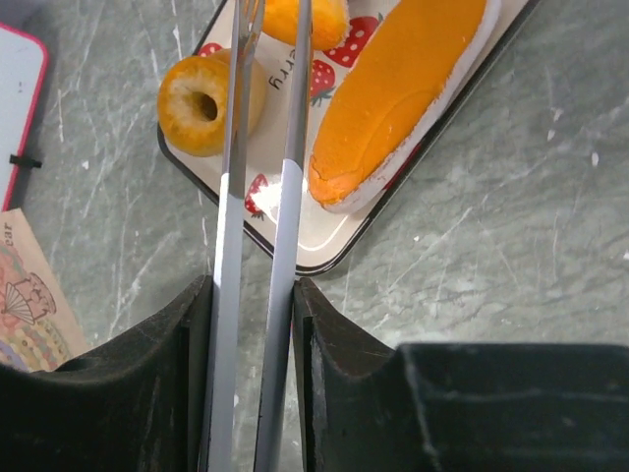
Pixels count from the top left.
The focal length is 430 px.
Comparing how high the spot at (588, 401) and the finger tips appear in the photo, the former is lower.
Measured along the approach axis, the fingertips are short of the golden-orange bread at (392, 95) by 19.5 cm.
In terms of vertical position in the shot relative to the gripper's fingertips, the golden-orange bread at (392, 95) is further up.
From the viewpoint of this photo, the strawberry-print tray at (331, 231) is 37.6 cm away.
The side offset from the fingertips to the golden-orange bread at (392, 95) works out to 9.3 cm right.
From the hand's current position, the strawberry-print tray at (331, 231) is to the right.
